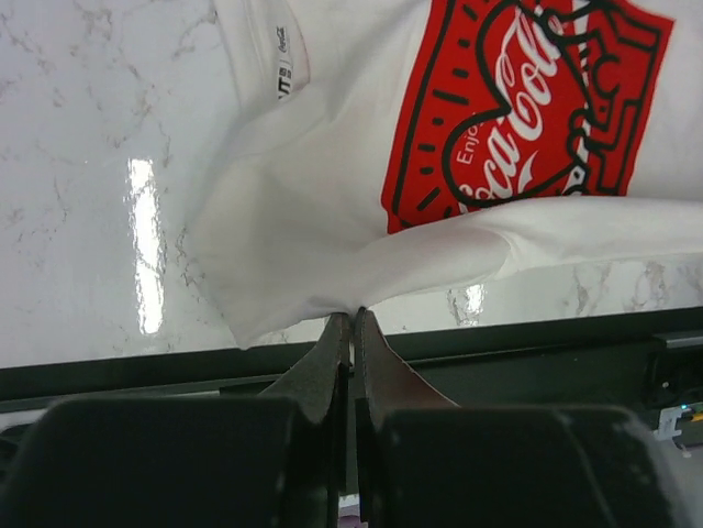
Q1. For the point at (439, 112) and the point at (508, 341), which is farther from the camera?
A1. point at (508, 341)

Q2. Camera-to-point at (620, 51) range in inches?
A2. 15.3

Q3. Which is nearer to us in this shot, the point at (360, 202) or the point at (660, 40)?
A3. point at (360, 202)

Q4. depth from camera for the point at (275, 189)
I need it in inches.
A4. 12.3

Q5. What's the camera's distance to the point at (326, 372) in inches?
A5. 3.5

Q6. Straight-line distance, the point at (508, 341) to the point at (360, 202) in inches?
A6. 8.1

